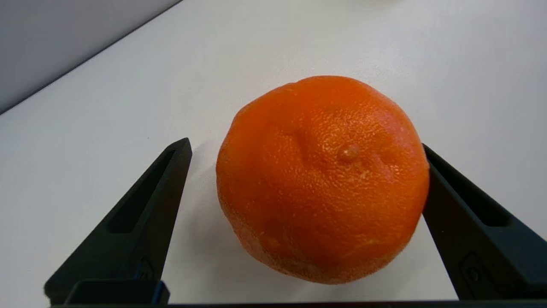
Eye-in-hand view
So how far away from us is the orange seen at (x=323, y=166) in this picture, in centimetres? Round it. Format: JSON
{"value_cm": 7}
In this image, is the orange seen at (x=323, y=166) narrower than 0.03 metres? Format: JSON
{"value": false}
